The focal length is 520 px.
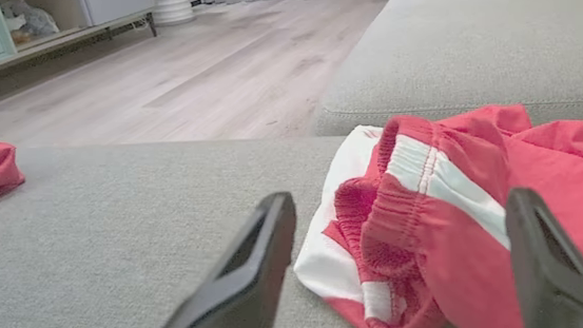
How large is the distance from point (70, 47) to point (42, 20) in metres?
0.486

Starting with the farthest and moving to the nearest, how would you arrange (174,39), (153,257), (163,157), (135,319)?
(174,39), (163,157), (153,257), (135,319)

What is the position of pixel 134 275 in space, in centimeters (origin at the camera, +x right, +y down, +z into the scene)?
(-8.9, 6.5, 32.4)

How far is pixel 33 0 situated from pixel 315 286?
9.751ft

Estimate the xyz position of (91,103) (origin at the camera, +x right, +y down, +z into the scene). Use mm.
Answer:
(-738, -226, 2132)

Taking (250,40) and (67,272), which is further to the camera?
(250,40)

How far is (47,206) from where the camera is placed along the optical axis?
441 mm

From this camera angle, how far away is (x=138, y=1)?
9.867 feet

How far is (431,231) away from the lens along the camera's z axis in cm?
18.1

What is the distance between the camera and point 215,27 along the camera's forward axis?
10.454ft

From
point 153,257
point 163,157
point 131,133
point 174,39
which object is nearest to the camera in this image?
point 153,257

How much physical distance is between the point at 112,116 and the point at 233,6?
6.814ft

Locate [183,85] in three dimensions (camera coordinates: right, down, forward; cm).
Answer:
(-40.9, -30.5, 215.3)

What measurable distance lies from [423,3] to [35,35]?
2.163 meters

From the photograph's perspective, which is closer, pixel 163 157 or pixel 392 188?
pixel 392 188

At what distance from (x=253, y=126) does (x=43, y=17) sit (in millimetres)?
1619

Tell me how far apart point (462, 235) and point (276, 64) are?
6.849ft

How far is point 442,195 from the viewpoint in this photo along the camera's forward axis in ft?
0.599

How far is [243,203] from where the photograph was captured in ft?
1.241

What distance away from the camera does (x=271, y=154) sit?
46.2 centimetres

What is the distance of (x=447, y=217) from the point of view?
7.09 inches

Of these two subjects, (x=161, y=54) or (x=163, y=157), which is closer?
(x=163, y=157)

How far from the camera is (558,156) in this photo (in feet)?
0.944
